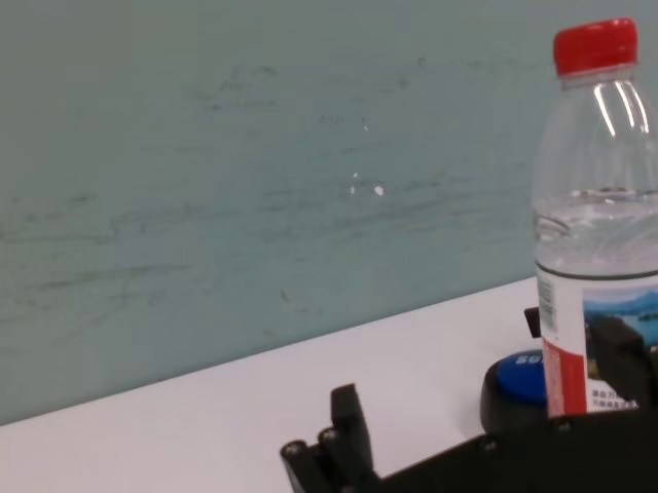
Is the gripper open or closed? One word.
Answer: Open
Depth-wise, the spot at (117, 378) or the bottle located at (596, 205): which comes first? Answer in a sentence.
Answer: It's the bottle located at (596, 205).
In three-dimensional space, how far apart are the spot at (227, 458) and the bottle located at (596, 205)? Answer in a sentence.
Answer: It's about 27.0 centimeters.
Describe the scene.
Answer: A clear plastic bottle with a red cap stands on the right side of a white surface, partly hidden by a black gripper in the foreground. Behind it is a round black object with a blue top. A pale blue-green wall with dark scuff marks fills the background.
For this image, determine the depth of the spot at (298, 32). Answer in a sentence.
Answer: Its depth is about 50.9 centimeters.
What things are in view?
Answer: A clear bottle with a red cap, a round black object with a blue top, a black gripper, a white surface and a scuffed wall are in view.
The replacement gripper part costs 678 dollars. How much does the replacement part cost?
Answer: The replacement part costs 678 dollars.
